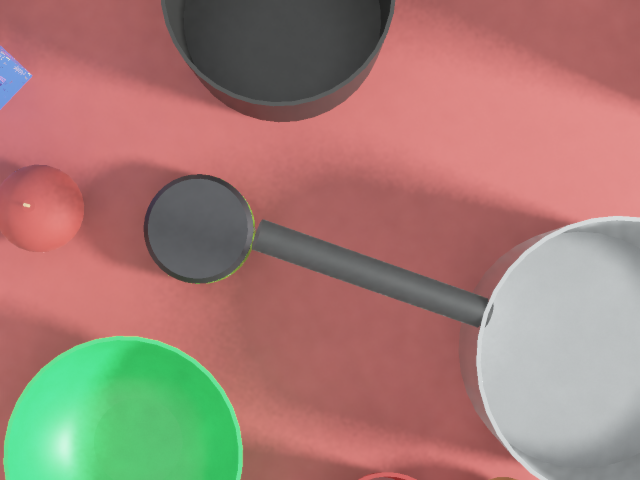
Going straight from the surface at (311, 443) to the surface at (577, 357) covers 22 cm.
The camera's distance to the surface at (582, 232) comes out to 85 cm.
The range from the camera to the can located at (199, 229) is 82 cm.
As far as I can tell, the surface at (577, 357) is 85 cm from the camera.
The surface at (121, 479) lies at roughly 84 cm from the camera.
